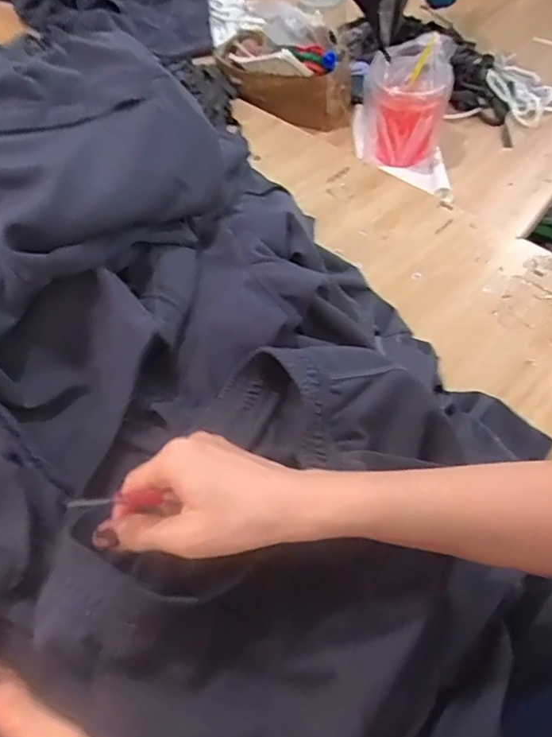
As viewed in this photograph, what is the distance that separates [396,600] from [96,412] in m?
0.25

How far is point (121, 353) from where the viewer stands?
1.341ft

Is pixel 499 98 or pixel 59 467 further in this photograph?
pixel 499 98

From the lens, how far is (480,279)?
2.376ft

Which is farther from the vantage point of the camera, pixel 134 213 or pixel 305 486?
pixel 134 213

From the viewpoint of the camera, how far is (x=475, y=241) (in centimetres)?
76.5

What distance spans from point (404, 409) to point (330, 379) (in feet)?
0.20

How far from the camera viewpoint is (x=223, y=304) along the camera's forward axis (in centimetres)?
43.7

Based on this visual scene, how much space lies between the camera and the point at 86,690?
34.2 centimetres

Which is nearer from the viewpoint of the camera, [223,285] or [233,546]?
[233,546]

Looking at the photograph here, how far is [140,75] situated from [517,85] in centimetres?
85.6

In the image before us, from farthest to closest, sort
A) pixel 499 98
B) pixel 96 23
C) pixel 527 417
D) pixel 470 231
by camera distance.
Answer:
pixel 96 23 > pixel 499 98 > pixel 470 231 > pixel 527 417

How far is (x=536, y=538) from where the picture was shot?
336 millimetres

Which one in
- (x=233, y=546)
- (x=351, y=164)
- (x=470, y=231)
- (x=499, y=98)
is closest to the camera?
(x=233, y=546)

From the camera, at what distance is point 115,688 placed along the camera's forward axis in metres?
0.35

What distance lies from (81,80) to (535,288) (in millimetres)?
564

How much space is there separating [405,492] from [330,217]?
0.56m

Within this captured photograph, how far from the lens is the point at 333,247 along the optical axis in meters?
0.78

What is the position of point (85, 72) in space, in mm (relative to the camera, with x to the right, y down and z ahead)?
(-148, -229, 429)

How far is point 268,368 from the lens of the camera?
0.43 m

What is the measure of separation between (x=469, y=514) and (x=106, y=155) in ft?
1.12

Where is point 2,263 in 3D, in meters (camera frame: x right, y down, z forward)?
(-0.187, -0.072, 0.378)

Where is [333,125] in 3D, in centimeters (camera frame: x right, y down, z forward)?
(10.3, -44.0, 100.9)
